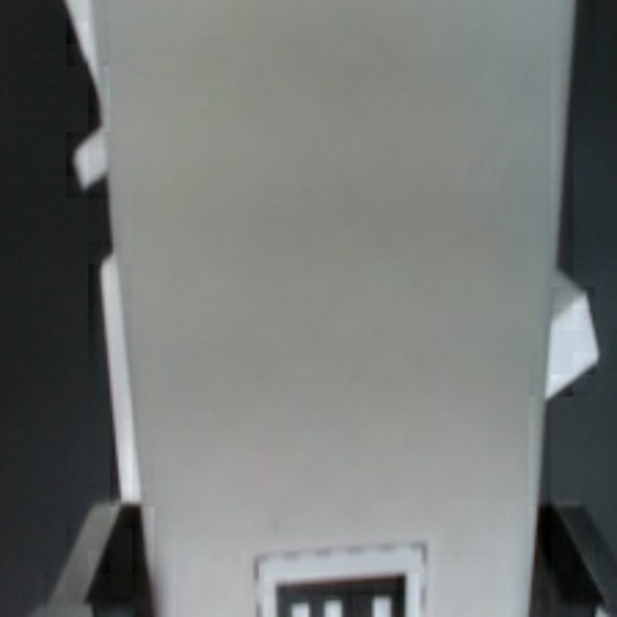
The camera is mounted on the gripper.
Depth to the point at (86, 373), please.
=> 24.4 centimeters
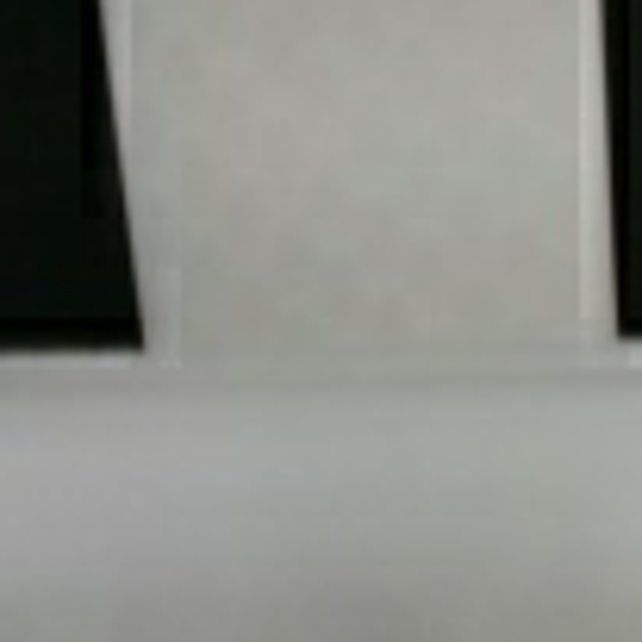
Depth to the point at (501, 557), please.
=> 7.4 centimeters
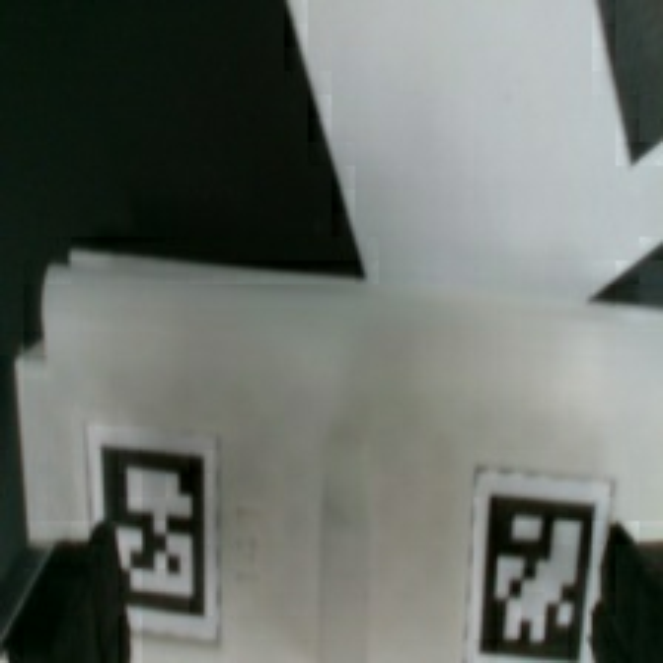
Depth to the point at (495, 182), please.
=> 9.5 centimeters
